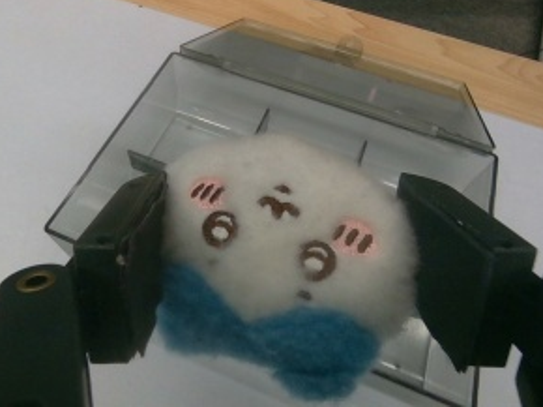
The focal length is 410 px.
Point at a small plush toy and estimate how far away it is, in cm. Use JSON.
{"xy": [289, 246], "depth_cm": 7.1}
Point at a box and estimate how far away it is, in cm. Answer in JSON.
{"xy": [253, 81], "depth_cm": 23.2}
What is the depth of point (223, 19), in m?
0.352
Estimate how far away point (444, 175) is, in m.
0.227
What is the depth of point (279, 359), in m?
0.070
